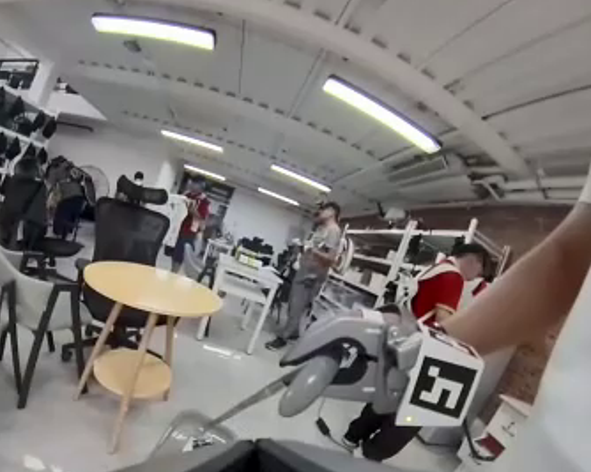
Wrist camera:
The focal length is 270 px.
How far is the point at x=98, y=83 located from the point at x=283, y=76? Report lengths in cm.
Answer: Straight line: 303.6 cm.
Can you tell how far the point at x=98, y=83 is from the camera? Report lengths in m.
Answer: 3.513 m, roughly.
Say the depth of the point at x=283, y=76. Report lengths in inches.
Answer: Maybe 115.5 in.
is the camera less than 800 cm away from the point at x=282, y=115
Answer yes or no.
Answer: Yes
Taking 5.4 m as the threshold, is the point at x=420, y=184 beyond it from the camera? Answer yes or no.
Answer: No
